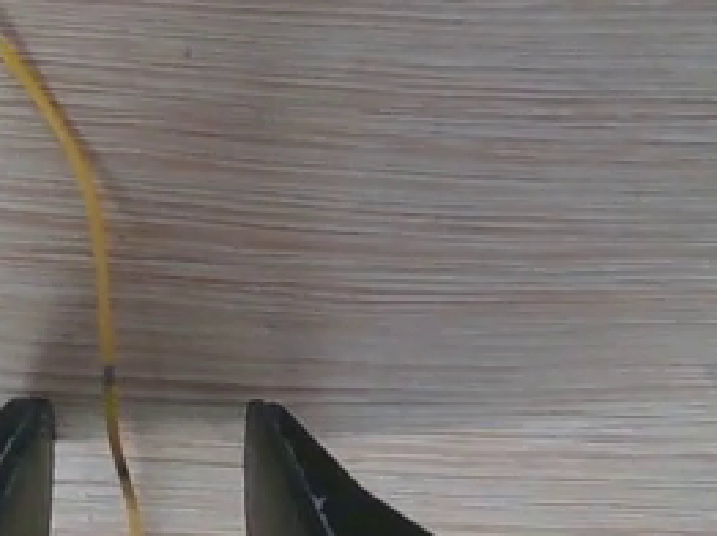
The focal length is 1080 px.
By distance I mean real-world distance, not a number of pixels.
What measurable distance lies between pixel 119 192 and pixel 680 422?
0.298 feet

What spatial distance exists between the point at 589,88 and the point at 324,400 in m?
0.055

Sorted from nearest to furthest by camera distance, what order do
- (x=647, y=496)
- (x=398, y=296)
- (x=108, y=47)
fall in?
(x=108, y=47) < (x=398, y=296) < (x=647, y=496)

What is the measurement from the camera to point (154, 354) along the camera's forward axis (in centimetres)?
14.5

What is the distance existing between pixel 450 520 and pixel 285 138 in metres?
0.067

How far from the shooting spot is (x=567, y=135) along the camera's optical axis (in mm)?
145

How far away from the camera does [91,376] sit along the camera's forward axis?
5.70 inches

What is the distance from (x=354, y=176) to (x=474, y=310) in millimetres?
27

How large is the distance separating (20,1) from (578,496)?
0.110m

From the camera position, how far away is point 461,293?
152 millimetres

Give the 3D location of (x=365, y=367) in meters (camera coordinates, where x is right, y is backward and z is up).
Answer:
(0.000, -0.153, -0.014)

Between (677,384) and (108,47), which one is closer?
(108,47)

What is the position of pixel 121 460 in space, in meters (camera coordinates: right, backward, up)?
(-0.035, -0.151, -0.028)

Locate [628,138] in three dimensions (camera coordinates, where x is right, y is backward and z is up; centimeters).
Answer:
(3.4, -14.7, 1.7)

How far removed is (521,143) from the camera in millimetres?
144

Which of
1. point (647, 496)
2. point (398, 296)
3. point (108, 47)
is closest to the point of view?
point (108, 47)

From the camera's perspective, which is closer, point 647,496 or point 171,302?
point 171,302

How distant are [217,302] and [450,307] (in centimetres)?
3.3

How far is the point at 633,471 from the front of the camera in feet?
0.557

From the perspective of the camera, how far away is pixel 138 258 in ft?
0.457

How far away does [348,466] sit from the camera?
159 mm

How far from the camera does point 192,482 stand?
0.510ft
